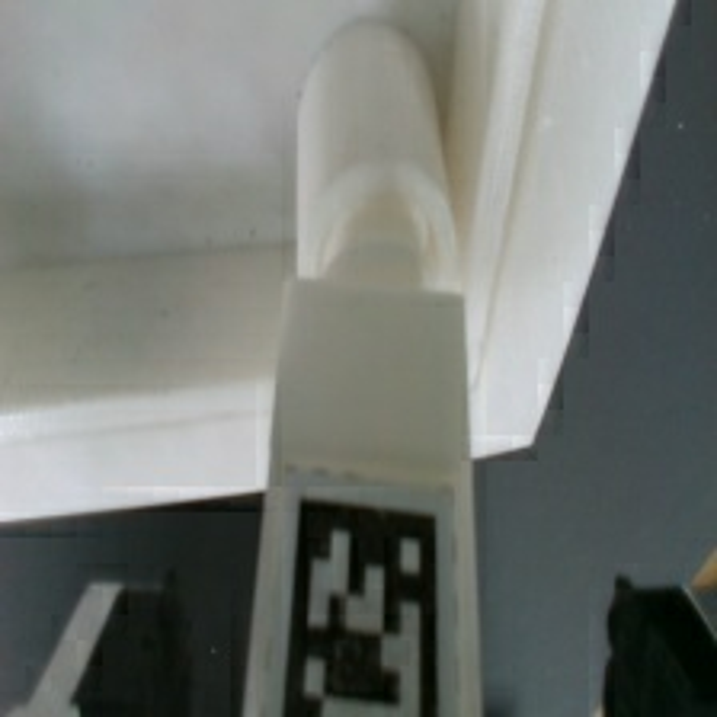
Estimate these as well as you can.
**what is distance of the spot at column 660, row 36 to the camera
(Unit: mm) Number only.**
86

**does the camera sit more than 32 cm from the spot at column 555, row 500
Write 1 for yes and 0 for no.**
0

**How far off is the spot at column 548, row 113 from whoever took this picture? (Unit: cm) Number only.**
9.2

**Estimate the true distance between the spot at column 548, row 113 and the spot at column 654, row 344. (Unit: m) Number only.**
0.111

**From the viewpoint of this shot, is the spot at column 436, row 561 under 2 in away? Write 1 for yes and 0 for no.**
0

